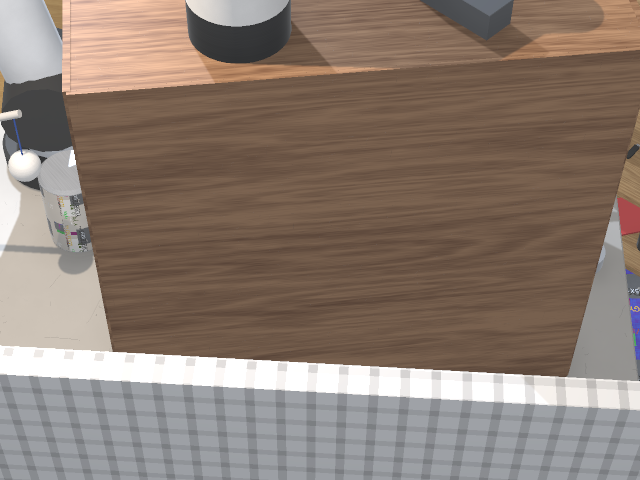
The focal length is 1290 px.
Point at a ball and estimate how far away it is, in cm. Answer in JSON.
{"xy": [24, 165], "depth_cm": 138.3}
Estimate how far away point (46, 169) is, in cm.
151.6
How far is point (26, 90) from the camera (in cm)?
152.2
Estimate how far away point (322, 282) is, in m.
1.276
